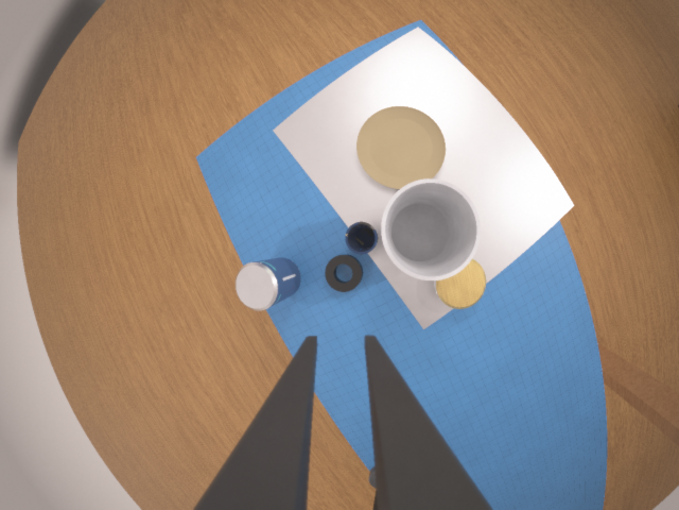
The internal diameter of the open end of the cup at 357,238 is 0.041 metres.
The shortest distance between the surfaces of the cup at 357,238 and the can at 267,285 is 0.108 metres.
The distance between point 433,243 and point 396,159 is 0.155 metres.
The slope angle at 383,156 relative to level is 0°.
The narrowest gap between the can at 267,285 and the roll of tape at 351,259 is 0.049 metres.
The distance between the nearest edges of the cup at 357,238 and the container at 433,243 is 0.013 metres.
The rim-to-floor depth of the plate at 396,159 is 0.009 metres.
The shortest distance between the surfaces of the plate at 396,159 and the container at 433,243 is 0.020 metres.
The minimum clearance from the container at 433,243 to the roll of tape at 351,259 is 0.060 metres.
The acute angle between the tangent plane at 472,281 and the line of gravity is 90°.
